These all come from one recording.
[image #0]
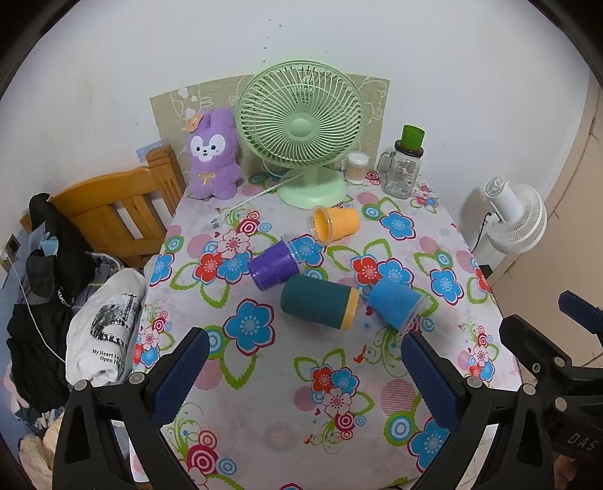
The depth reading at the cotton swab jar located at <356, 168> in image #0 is 54.9 centimetres.
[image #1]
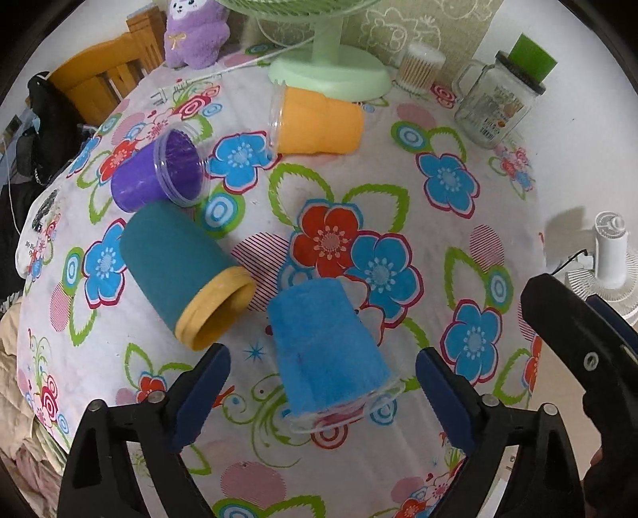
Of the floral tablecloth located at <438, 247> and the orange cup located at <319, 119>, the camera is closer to the orange cup.
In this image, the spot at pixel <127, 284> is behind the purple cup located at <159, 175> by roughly 4.0 centimetres.
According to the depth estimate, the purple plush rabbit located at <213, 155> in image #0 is 46.7 centimetres from the camera.
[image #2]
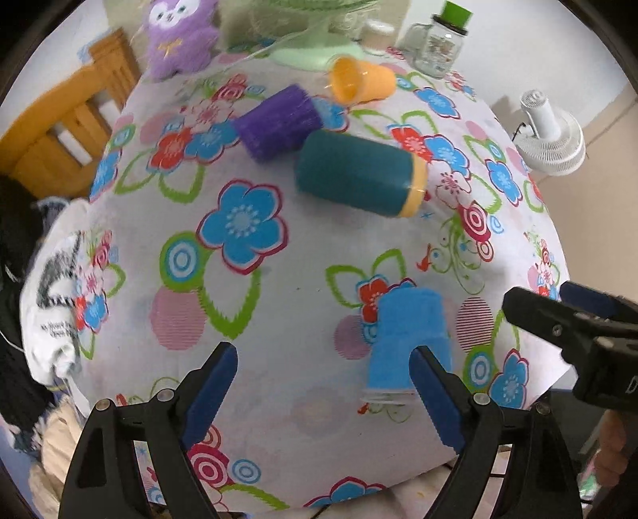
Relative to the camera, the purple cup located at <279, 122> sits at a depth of 18.6 centimetres.
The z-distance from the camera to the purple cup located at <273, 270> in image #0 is 36.0 centimetres.
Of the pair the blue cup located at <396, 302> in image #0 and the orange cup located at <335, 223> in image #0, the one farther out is the orange cup.
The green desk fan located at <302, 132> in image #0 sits 33.3 centimetres from the camera.
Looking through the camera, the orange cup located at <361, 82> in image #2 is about 22.2 centimetres away.
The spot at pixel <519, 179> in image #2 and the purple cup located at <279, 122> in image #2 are 39.1 centimetres apart.
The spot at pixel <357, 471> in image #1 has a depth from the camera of 16.1 centimetres.
